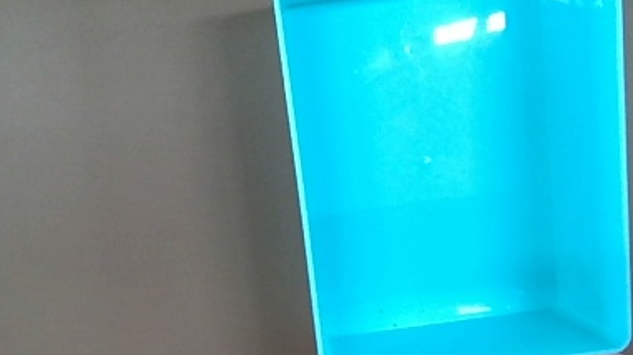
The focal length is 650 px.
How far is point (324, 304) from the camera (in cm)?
58.4
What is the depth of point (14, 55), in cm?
54.4
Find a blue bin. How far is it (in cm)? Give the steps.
Location: (454, 62)
Opposite edges: (297, 172), (623, 130)
Size in the image = √((623 - 297)² + (172 - 130)²) = 329 px
Physical size ≈ 24.5 cm
Depth = focal length × physical size / size in the image = 650 × 24.5 / 329 = 48.4 cm
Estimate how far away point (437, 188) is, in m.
0.560
